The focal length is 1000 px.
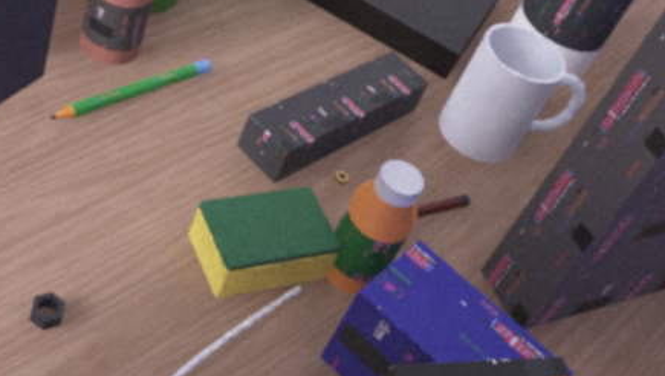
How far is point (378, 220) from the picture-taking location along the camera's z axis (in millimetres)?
666

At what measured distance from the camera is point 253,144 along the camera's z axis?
0.76 m

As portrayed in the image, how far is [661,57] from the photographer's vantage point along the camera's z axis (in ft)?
1.97

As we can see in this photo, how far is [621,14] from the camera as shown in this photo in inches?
36.73

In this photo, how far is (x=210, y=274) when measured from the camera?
0.68 m

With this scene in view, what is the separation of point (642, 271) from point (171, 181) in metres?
0.36

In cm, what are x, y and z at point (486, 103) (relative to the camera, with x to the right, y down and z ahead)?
(12.6, -6.9, 82.0)

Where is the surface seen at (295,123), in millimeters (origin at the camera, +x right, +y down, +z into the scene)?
(-28, -50, 761)

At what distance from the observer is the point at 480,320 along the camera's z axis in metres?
0.64

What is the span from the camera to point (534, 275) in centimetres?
72.3

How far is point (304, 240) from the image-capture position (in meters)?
0.68

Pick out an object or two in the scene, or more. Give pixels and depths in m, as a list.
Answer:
- nut (43, 318): 0.609 m
- box (330, 115): 0.781 m
